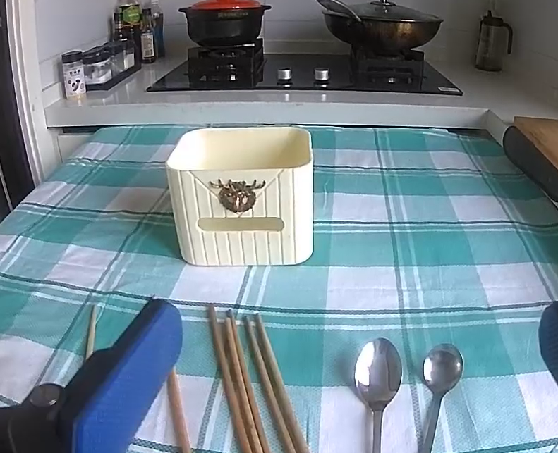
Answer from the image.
- Compute the norm of the vector from the surface at (520, 394) to the surface at (120, 299). Use a full sentence.
- The distance of the surface at (520, 394) from the surface at (120, 299) is about 42.1 centimetres.
- Is the surface at (462, 337) located more distant from the camera compared to the surface at (481, 251)?
- No.
- The surface at (520, 394) or the surface at (461, 55): which one is nearer the camera? Use a full sentence.
- For the surface at (520, 394) versus the surface at (461, 55), closer to the camera is the surface at (520, 394).
- Which is nearer to the camera, would you say: the surface at (120, 299) or the surface at (339, 389)? Use a full sentence.
- Comparing how far the surface at (120, 299) and the surface at (339, 389) are from the camera, the nearer is the surface at (339, 389).
- Depth of the surface at (154, 160) from the viewer? Use a full sentence.
- The distance from the camera to the surface at (154, 160) comes out to 77.9 centimetres.
